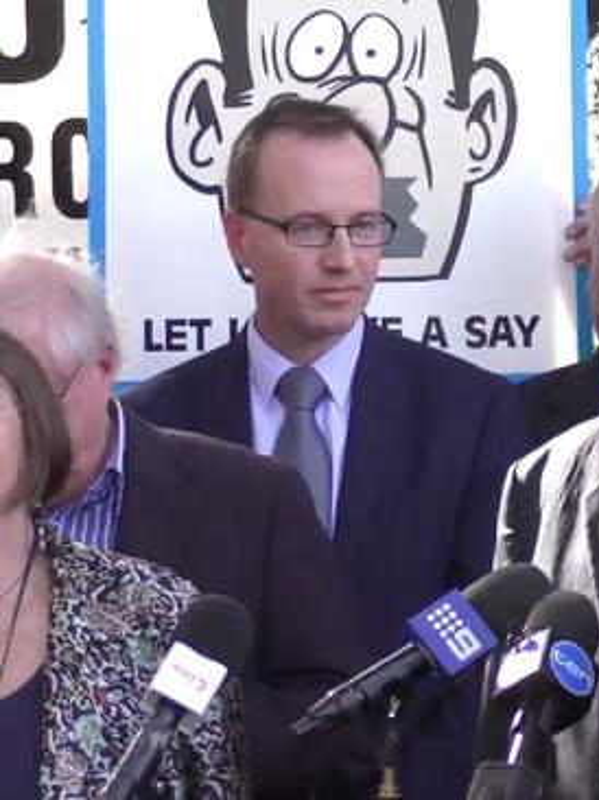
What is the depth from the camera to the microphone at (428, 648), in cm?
704.2
